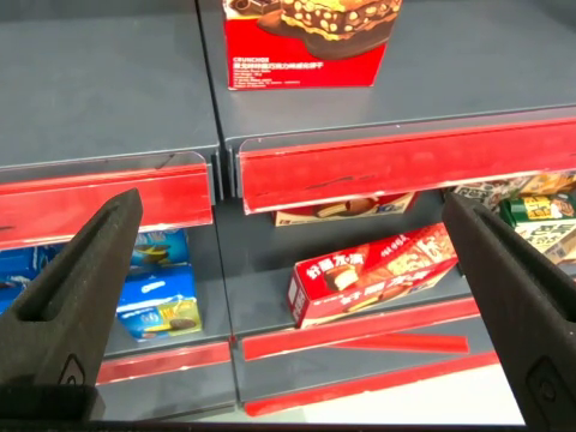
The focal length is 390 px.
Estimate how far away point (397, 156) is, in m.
0.26
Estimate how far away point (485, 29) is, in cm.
31.4
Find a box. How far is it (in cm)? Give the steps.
Location: (301, 42)
Edges: (226, 45), (385, 45)
Size in pixels = 385 - 226 = 159 px
True size ≈ 9.8 cm
Distance = focal length · true size / size in pixels = 390 · 9.8 / 159 = 24.0 cm
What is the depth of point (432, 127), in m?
0.26
